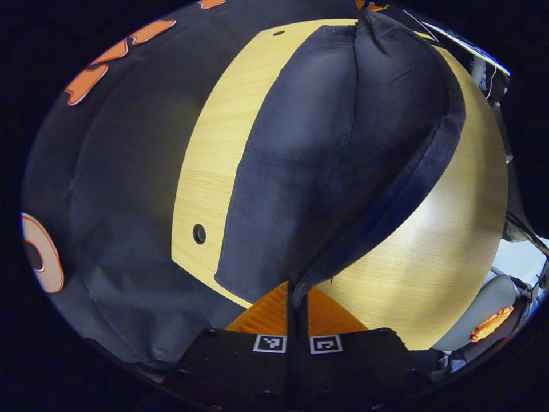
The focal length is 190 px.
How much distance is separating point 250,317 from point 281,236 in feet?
0.30

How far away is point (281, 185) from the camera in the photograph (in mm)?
160

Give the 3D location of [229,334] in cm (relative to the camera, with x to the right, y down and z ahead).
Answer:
(-2.1, 5.9, 5.6)

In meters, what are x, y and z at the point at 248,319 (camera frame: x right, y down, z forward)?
(-0.015, 0.065, 0.077)

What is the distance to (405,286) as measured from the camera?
4.81 inches

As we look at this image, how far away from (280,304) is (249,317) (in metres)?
0.02

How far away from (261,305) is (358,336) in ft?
0.20

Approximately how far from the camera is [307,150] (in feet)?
0.47

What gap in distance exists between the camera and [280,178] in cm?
16.0

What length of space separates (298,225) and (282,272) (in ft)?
0.19

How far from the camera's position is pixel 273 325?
7.1 centimetres

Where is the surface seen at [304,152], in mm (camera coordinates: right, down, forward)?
(24, -51, 146)

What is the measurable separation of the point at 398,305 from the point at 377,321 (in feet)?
0.10

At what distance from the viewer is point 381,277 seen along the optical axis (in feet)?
0.44

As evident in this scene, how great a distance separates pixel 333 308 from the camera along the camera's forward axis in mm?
84

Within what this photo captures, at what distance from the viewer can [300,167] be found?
5.88 inches

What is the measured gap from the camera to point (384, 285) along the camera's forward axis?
0.435ft
